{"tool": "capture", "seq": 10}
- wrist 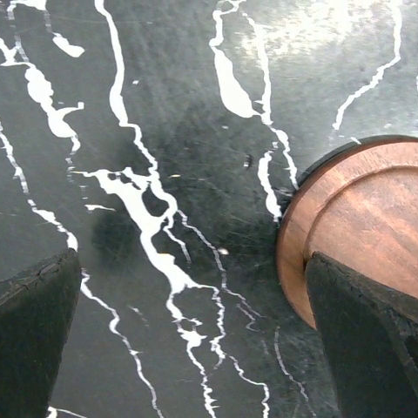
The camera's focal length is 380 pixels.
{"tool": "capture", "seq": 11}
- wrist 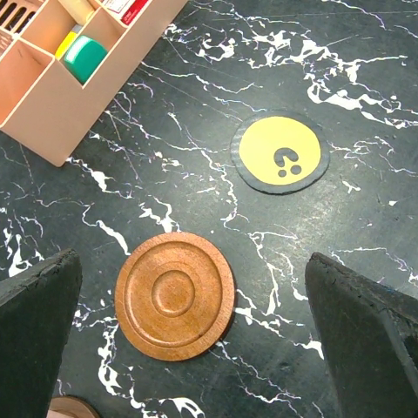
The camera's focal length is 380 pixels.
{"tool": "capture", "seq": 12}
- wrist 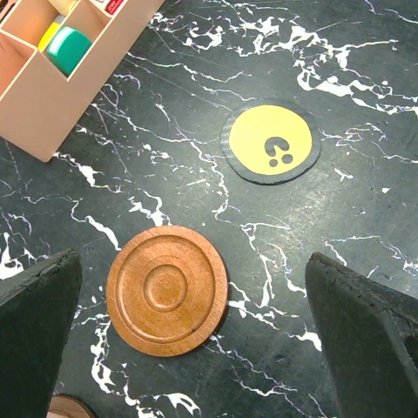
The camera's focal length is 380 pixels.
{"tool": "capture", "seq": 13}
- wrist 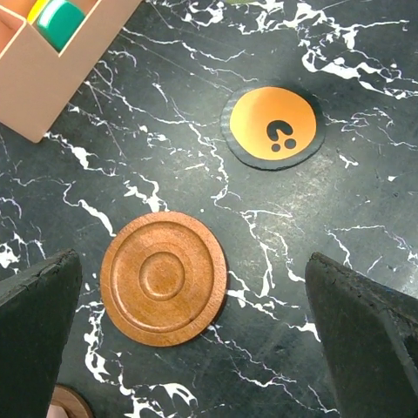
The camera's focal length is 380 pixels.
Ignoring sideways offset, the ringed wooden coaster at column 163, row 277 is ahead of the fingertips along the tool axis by eight centimetres.
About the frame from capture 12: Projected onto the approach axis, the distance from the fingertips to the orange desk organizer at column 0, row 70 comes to twenty-seven centimetres.
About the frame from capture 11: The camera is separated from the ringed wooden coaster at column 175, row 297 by thirty-three centimetres.
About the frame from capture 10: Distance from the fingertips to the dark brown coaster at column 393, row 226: eight centimetres.
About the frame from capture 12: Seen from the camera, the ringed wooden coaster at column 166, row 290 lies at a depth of thirty-two centimetres.
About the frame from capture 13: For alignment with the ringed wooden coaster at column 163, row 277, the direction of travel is left.
